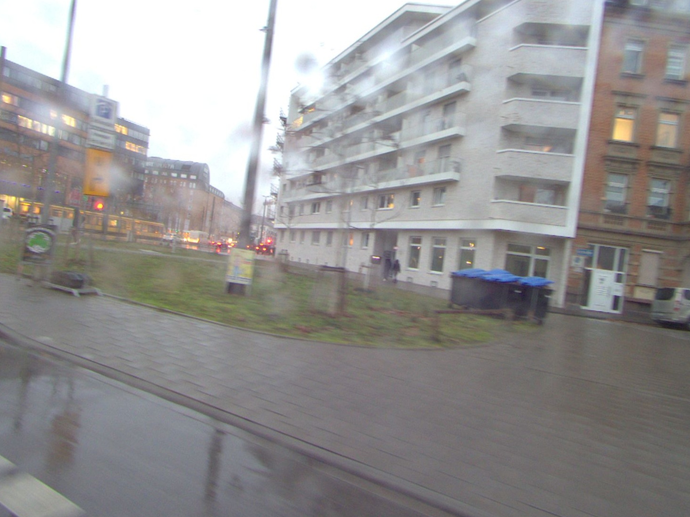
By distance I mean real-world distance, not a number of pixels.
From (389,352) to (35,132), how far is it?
24.6ft

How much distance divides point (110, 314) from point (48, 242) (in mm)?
3946

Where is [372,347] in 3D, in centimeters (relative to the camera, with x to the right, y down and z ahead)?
(47, 145, 783)

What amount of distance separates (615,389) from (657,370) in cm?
302

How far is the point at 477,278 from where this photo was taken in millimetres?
16160

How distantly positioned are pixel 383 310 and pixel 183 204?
6.04 m

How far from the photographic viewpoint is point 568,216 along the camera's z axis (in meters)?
25.7

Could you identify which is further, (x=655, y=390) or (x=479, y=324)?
(x=479, y=324)

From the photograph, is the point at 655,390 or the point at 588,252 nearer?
the point at 655,390

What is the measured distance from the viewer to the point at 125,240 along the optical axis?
9549mm

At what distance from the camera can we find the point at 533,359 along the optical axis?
28.4ft

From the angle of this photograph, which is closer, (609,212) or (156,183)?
(156,183)

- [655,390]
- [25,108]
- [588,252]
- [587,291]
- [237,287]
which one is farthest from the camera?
[587,291]

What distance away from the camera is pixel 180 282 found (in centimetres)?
1388

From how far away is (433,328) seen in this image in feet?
35.8

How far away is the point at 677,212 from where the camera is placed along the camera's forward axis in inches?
1023

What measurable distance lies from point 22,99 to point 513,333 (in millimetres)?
12071

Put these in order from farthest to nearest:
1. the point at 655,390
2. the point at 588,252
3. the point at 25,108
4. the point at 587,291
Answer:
the point at 587,291, the point at 588,252, the point at 25,108, the point at 655,390

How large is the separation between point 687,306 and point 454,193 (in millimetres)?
13613

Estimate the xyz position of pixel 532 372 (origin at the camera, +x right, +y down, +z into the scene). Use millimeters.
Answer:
(2940, 1734, 7327)

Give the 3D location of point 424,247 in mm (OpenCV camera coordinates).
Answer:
(5577, -720, 33083)

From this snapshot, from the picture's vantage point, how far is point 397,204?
36.0 meters

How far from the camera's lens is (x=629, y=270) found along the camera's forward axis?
1025 inches
